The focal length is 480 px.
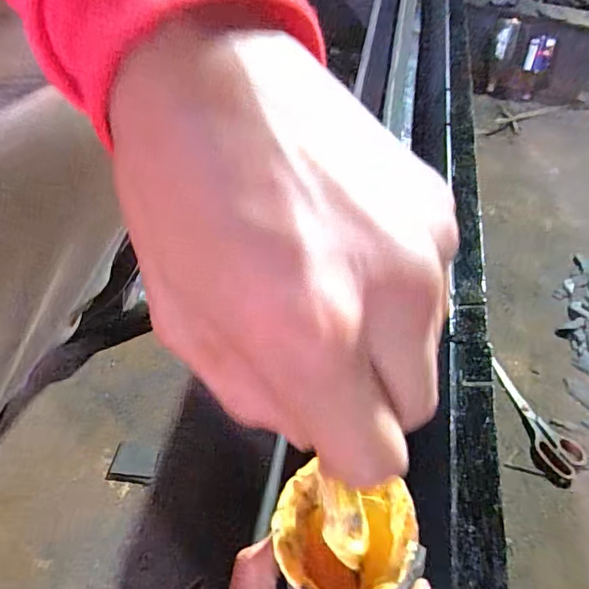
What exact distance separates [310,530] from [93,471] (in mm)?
556

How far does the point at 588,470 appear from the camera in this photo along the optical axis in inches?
28.72

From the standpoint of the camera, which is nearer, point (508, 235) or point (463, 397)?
point (463, 397)

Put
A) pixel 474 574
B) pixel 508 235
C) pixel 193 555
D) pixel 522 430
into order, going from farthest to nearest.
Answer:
pixel 508 235
pixel 522 430
pixel 193 555
pixel 474 574

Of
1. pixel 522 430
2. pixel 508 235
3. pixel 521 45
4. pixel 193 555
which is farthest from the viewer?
pixel 521 45

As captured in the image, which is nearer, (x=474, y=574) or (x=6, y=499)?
(x=474, y=574)

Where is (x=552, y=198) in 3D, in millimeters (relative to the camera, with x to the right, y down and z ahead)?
(613, -229, 1149)

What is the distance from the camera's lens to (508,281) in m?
0.976

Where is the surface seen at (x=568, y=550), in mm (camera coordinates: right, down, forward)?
(375, 350, 662)

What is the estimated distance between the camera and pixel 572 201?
1.143m

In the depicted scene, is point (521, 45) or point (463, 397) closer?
point (463, 397)

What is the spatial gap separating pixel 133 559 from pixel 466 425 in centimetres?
44.9

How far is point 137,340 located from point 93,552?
1.034ft

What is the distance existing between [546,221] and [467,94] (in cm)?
40.9

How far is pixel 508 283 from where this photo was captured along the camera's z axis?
0.971 meters

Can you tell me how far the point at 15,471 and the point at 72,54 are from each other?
2.288 ft

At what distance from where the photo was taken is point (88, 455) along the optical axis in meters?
0.685

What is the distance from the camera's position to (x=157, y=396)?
74.8 cm

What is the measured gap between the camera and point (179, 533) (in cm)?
63.2

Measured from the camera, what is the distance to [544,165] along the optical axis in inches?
48.34

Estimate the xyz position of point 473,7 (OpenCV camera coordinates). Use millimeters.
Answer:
(480, -769, 1295)

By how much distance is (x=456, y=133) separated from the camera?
0.794 metres

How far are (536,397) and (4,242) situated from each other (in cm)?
79.2
